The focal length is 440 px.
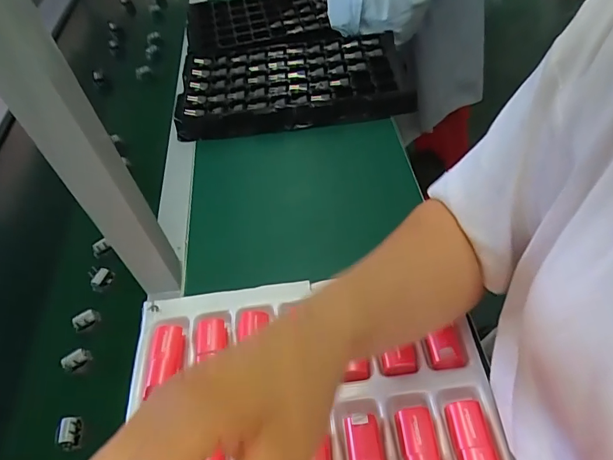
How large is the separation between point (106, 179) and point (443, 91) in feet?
2.467

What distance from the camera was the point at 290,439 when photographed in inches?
7.24

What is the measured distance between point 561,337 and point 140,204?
36.1 cm

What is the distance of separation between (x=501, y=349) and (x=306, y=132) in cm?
42.7

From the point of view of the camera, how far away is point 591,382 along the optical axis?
212 millimetres

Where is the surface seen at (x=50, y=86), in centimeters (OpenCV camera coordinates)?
(-17.7, -9.9, 31.0)

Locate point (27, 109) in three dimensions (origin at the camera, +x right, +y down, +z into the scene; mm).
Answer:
(-199, -86, 320)

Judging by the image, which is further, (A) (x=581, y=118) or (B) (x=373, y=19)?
(B) (x=373, y=19)

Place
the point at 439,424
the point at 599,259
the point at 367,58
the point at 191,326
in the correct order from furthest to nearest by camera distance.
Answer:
the point at 367,58
the point at 191,326
the point at 439,424
the point at 599,259

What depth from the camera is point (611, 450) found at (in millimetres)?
205

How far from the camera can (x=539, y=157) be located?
26.7 cm

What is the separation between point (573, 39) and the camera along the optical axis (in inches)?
9.52

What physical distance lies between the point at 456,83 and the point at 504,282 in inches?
28.14

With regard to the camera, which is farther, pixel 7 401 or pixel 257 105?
pixel 7 401

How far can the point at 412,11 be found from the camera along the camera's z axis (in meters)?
0.740

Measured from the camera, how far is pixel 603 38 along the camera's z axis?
22.0cm

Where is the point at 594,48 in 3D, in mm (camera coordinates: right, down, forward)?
(148, -93, 225)

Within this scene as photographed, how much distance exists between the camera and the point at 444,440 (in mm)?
358

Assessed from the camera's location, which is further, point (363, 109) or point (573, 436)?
point (363, 109)

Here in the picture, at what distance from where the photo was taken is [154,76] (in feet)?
2.684

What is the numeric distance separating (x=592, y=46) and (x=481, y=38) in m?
0.817

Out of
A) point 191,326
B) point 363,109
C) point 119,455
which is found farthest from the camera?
point 363,109

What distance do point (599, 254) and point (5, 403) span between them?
952 mm
